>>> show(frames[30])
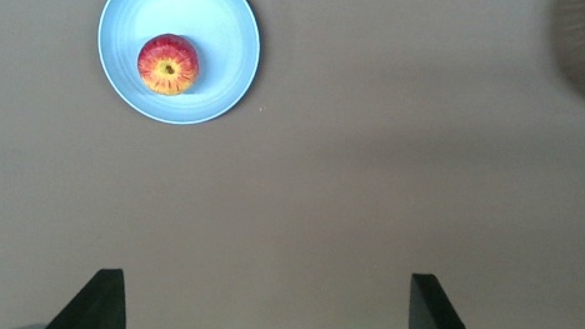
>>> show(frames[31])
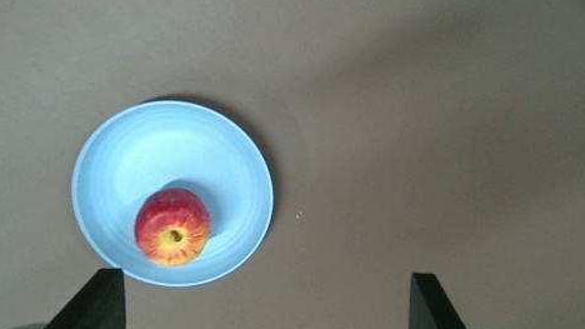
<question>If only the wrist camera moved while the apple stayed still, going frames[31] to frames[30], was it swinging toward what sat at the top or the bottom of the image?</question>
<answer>the bottom</answer>
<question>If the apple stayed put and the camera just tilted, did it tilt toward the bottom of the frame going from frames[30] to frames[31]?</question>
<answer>no</answer>
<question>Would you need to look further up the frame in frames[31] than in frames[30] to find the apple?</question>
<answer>no</answer>
